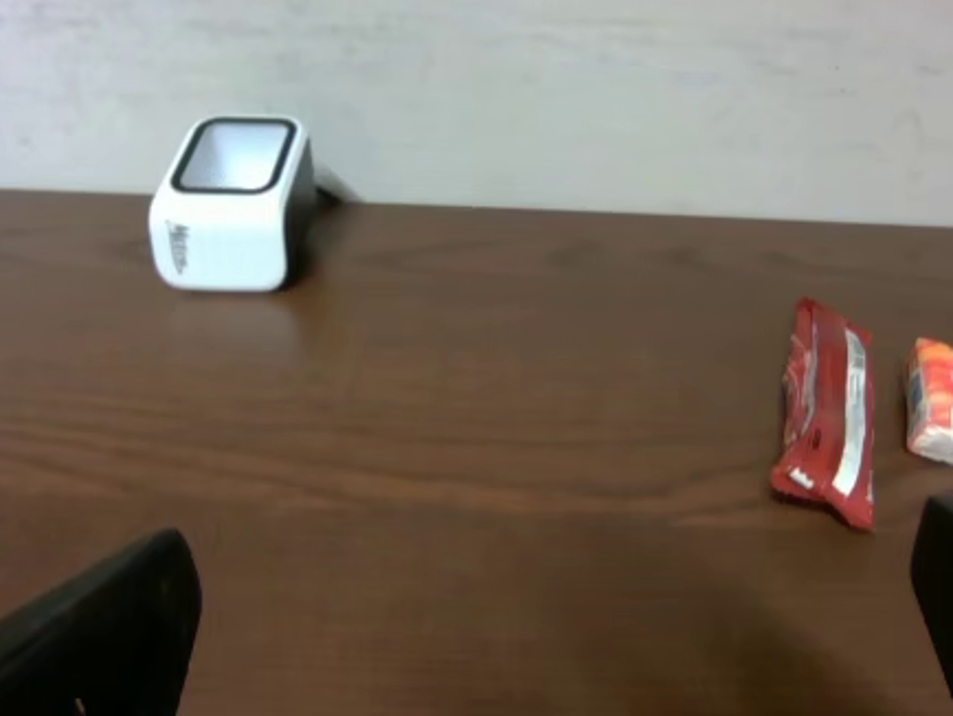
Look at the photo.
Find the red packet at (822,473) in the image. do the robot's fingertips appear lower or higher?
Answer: lower
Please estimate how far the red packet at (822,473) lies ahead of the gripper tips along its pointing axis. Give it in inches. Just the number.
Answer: 7.5
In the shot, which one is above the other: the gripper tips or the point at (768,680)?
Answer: the gripper tips
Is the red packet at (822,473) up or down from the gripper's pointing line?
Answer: down
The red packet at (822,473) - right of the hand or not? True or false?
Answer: true
